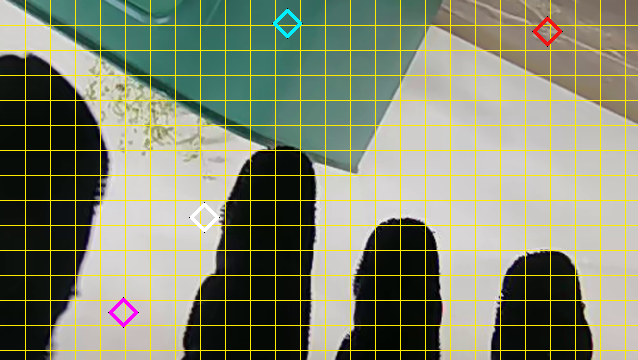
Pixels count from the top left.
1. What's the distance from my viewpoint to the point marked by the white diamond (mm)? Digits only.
729
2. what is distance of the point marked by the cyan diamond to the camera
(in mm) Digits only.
298
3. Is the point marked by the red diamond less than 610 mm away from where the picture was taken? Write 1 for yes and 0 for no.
1
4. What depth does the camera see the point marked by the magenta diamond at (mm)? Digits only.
756
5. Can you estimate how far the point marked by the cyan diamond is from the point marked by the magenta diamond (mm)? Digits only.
545
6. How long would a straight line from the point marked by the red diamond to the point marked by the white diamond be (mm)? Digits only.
414
